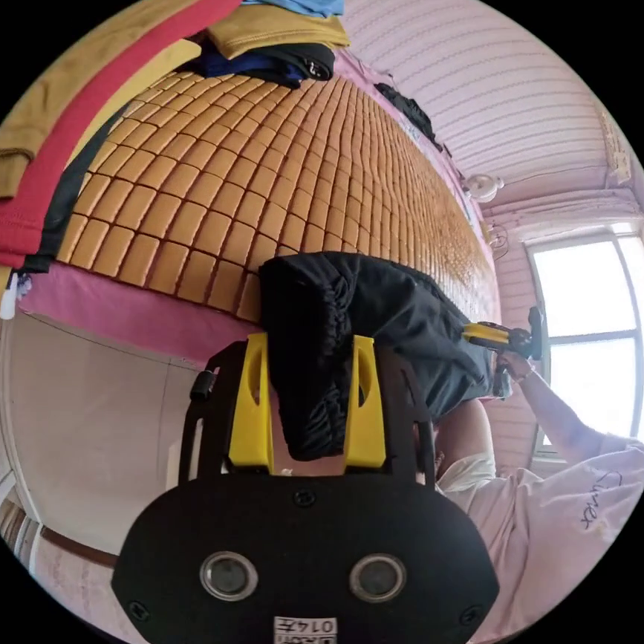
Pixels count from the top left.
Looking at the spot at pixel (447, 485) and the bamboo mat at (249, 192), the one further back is the spot at pixel (447, 485).
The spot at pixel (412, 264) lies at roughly 0.462 meters from the camera.
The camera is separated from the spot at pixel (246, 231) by 0.222 meters.
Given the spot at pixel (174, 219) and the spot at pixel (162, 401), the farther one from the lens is the spot at pixel (162, 401).
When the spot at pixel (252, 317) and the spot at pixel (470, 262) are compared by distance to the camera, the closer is the spot at pixel (252, 317).
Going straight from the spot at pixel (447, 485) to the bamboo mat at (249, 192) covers 0.869 meters.
